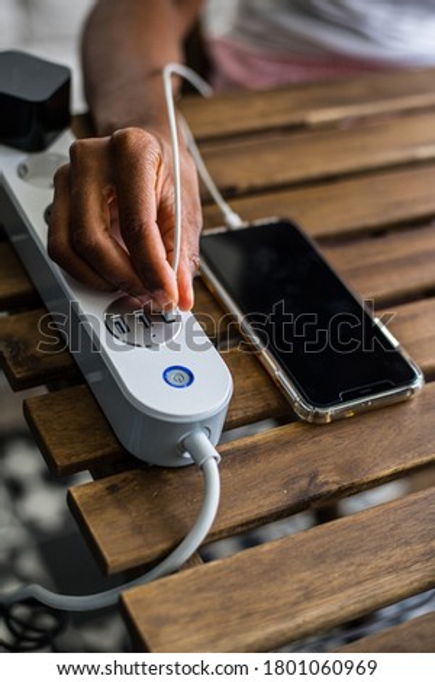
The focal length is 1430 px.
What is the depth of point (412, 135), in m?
1.03
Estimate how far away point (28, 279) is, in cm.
83.6
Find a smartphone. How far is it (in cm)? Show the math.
Pixel: (305, 322)
Edge pixels: (218, 229), (386, 404)
Size in the image = √((386 - 218)² + (404 - 229)²) = 243 px
Physical size ≈ 13.8 cm
Distance from the camera = focal length × physical size / size in the image = 1430 × 13.8 / 243 = 81.2 cm
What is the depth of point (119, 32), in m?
1.01
